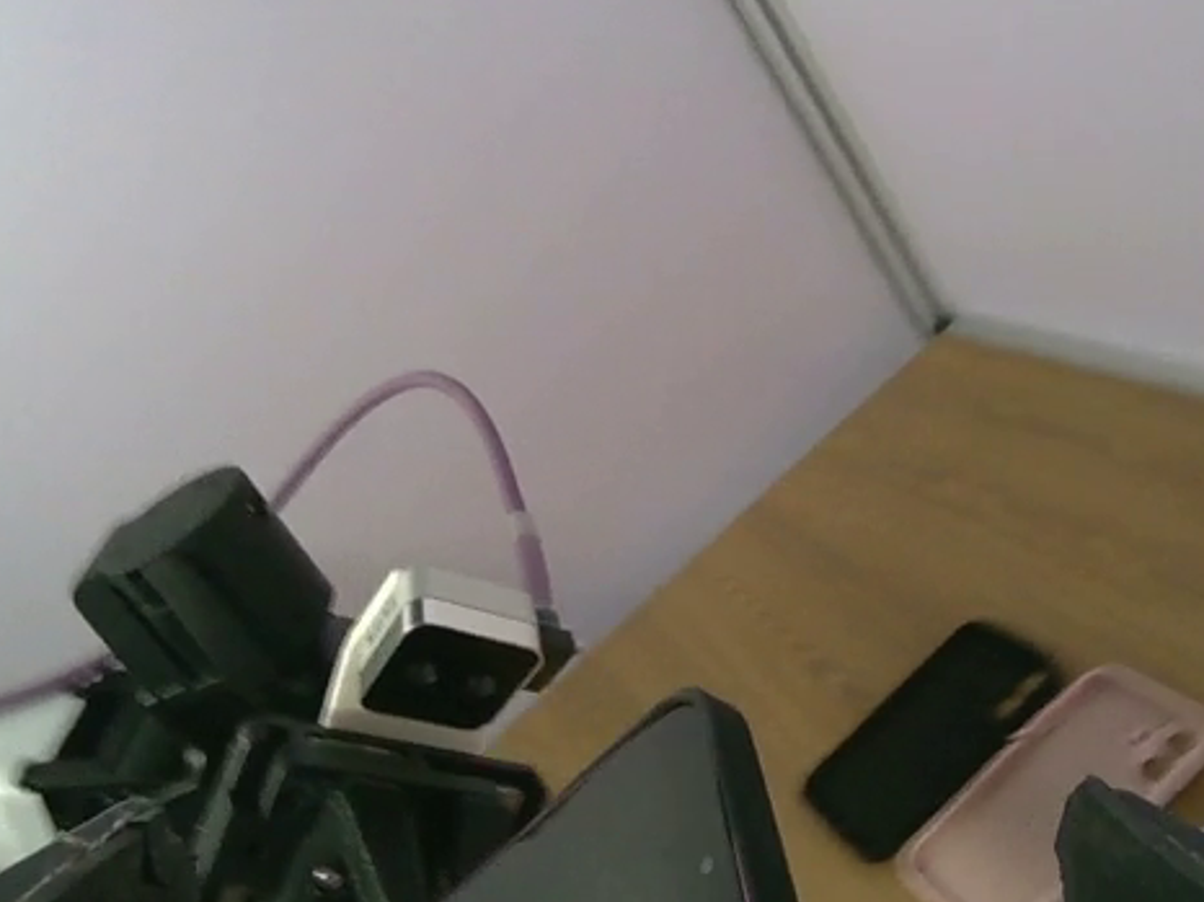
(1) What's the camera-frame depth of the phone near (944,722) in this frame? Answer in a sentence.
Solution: Measured from the camera, the phone near (944,722) is 56.2 centimetres away.
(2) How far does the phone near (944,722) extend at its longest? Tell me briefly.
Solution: The length of the phone near (944,722) is about 14.9 centimetres.
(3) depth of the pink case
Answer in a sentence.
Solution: Along the camera's viewing axis, the pink case is 49.1 centimetres out.
